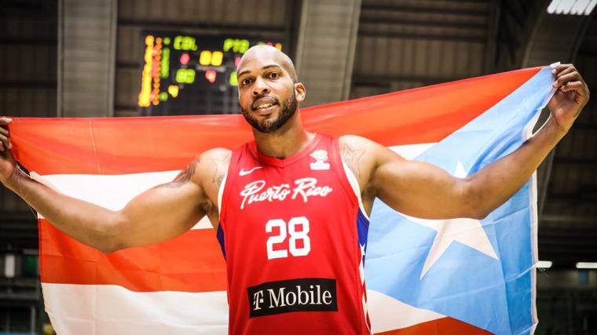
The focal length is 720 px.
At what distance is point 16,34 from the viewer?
10.5 meters

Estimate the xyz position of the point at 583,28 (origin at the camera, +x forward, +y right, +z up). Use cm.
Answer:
(1016, 399, 195)

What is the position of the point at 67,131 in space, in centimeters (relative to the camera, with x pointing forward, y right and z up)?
(376, -120, 19)

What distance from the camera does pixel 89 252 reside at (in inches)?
144

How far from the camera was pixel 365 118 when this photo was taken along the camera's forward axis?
12.5 feet

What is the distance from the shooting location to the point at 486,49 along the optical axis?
11047mm

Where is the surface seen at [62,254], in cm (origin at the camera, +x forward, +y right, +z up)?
(366, -119, -44)

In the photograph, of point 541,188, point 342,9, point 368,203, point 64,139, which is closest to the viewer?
point 368,203

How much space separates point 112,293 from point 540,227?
984 centimetres

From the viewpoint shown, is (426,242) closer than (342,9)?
Yes

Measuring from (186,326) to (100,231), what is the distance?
78cm

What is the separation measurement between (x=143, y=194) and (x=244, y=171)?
545mm

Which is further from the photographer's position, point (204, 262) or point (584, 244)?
point (584, 244)

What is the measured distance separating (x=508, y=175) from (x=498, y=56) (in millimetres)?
8402

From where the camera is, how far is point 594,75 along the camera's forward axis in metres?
11.6

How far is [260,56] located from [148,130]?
1.09 meters

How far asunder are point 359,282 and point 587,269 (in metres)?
12.0

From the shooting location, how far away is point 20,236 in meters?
11.6

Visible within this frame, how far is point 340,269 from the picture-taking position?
2.80 m

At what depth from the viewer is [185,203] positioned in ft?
10.4

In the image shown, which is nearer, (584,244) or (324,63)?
(324,63)

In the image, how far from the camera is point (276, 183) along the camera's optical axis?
294cm

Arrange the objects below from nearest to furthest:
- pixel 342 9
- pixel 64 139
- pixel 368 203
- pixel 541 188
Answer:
pixel 368 203 < pixel 64 139 < pixel 342 9 < pixel 541 188
